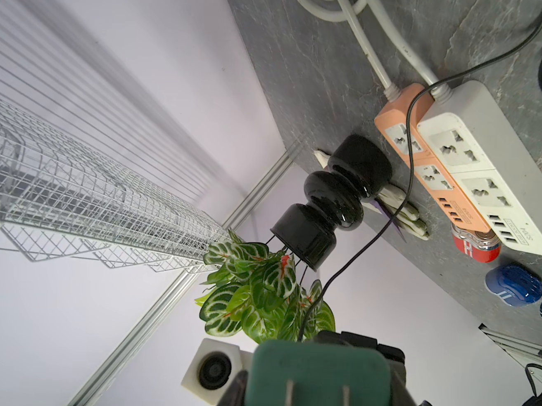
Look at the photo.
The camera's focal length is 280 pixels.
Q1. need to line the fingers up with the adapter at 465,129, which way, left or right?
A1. right

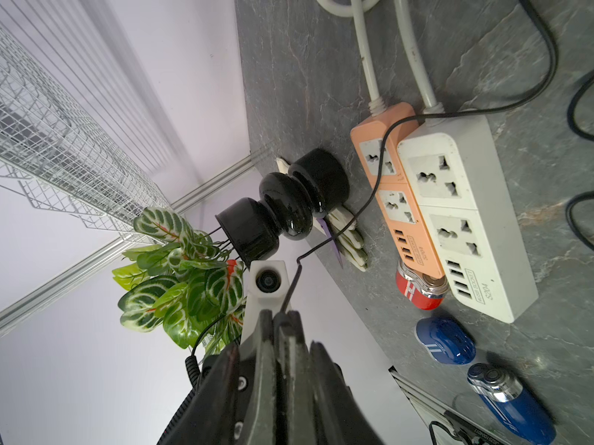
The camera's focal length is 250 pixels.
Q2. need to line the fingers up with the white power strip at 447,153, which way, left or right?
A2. right

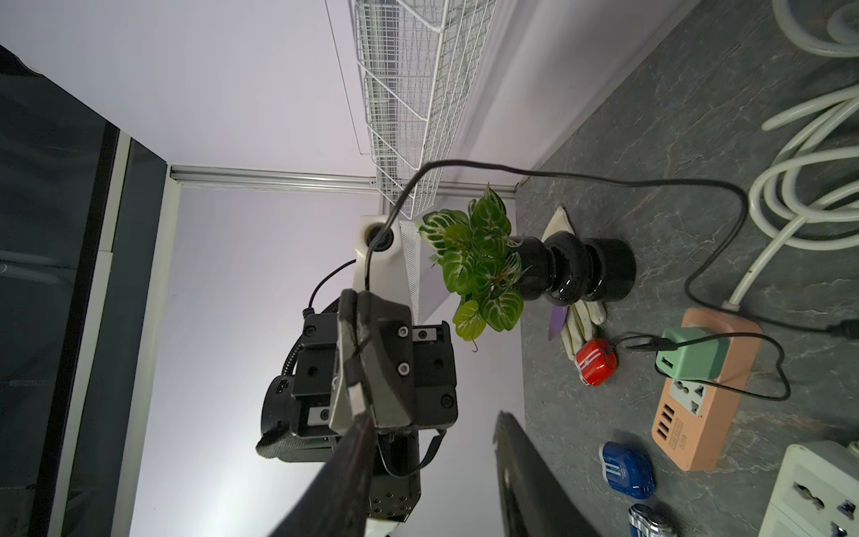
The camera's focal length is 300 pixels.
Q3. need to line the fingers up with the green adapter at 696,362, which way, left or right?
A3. right

